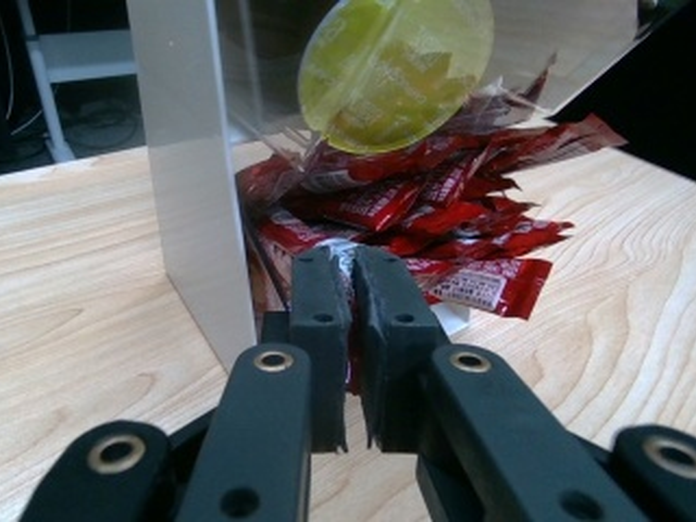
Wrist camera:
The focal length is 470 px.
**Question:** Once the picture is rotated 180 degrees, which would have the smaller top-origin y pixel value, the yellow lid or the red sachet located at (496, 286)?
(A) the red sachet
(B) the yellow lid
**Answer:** A

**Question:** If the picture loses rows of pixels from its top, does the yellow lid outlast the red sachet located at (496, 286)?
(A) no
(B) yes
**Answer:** A

